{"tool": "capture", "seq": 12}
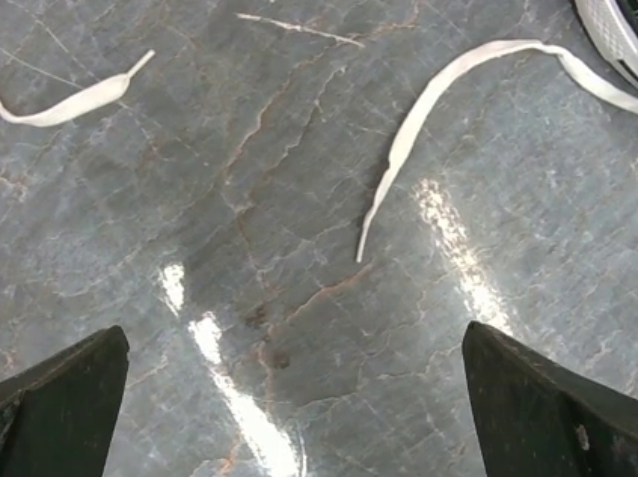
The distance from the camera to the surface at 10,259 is 0.301 m.
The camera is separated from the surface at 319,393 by 0.322 m.
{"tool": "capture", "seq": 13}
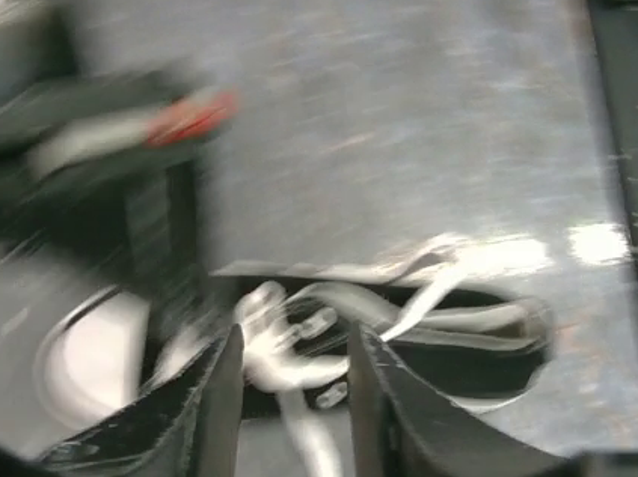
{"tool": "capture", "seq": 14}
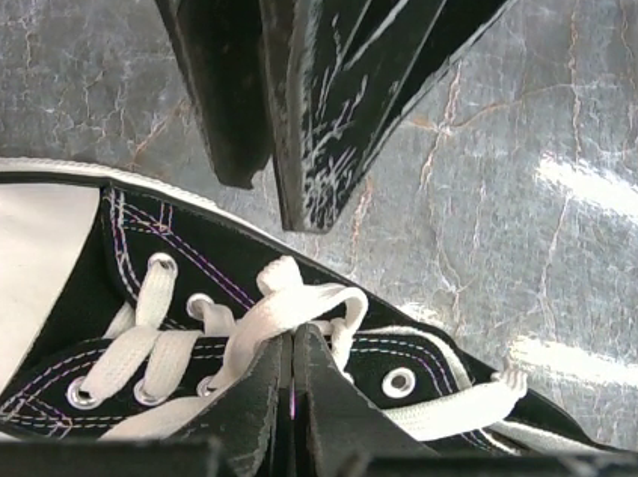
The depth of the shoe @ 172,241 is 0.176 m.
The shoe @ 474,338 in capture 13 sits 0.265 m from the camera.
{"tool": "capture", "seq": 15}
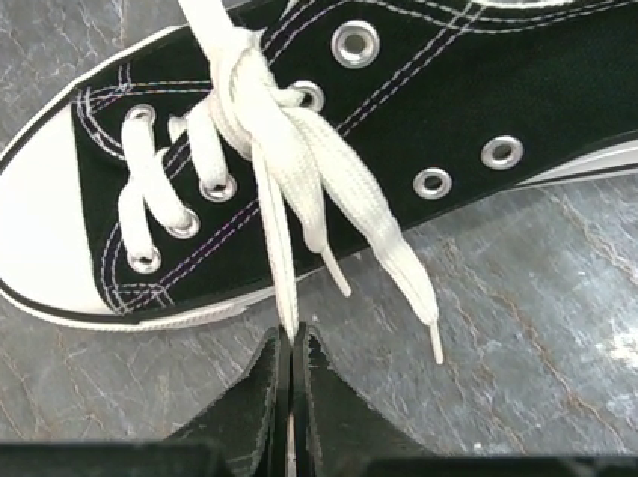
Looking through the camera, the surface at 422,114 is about 0.135 m away.
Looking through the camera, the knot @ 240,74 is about 0.128 m away.
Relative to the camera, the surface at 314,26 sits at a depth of 0.126 m.
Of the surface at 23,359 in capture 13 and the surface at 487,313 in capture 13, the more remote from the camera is the surface at 23,359 in capture 13.
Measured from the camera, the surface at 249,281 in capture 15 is 0.170 m away.
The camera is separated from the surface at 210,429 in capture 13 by 0.088 m.
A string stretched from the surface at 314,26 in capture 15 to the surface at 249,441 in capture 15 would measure 0.087 m.
